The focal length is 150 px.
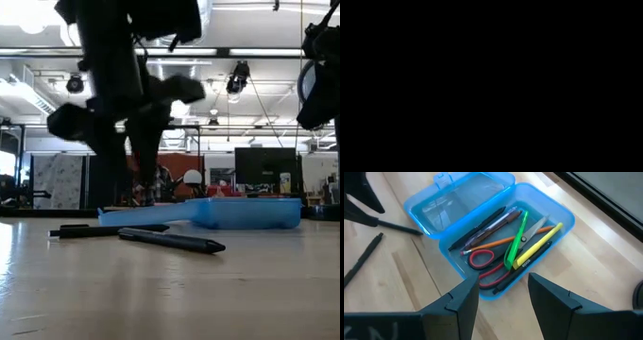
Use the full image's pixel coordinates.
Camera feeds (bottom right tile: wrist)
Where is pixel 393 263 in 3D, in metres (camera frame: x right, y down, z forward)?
(-0.179, 0.013, 0.273)

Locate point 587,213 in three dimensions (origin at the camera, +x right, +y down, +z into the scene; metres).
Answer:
(0.198, -0.090, 0.316)

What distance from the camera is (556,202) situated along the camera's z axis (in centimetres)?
28.4

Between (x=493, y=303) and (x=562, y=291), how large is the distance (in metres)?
0.180

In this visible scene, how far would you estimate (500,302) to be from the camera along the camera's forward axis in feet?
0.799

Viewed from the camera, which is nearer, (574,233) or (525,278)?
(525,278)

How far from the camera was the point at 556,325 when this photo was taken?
71 mm

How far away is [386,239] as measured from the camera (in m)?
0.294

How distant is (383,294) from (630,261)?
0.432m

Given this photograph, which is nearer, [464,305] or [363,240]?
[464,305]

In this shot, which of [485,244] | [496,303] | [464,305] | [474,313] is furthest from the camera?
[485,244]

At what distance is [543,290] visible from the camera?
0.269ft

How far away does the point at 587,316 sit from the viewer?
0.172ft

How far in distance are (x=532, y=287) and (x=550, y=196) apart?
0.992 feet

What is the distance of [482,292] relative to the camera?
0.246 metres

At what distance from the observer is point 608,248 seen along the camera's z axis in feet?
0.920

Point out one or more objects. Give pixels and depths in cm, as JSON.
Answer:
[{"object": "yellow pen", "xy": [537, 245], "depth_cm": 26.1}, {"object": "green pen", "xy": [516, 242], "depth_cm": 26.3}]

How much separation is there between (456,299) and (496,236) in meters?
0.232
